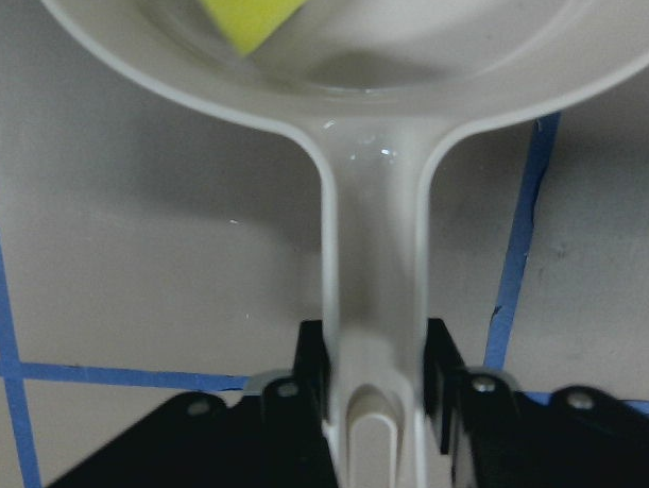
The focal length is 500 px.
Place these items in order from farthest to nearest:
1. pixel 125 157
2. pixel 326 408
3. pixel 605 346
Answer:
1. pixel 605 346
2. pixel 125 157
3. pixel 326 408

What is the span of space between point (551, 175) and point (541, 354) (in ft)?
0.292

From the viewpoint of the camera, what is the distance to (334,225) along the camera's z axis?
14.8 centimetres

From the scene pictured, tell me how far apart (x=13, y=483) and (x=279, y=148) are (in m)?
0.234

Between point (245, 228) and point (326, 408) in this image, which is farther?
point (245, 228)

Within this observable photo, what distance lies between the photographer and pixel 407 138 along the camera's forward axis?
0.153 m

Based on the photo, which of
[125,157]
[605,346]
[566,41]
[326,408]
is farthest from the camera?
[605,346]

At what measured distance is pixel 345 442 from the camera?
156 millimetres

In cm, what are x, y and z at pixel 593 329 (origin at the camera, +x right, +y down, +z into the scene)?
(13.0, 4.1, 23.7)

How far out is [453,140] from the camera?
146 millimetres

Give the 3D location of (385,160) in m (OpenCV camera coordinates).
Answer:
(0.019, -0.026, 0.156)

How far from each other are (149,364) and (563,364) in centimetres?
20.4

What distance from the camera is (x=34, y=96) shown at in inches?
8.04

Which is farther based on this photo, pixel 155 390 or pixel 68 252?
pixel 155 390

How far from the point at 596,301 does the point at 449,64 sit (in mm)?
132

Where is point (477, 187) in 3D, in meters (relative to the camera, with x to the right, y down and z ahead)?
(0.067, -0.025, 0.215)

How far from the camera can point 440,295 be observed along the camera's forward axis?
0.760 ft

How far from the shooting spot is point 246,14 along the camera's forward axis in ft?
0.577

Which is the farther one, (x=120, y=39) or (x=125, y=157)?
(x=125, y=157)

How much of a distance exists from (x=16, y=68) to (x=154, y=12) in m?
0.067

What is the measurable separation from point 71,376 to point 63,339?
0.021m

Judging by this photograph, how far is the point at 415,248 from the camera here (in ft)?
0.496

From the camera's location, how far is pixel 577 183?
0.700 ft
